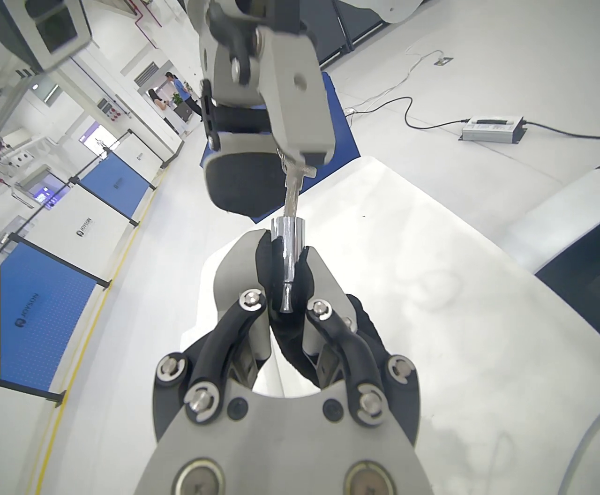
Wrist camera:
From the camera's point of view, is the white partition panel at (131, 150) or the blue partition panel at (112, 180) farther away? white partition panel
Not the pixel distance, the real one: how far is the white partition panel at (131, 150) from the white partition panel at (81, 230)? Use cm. 281.4
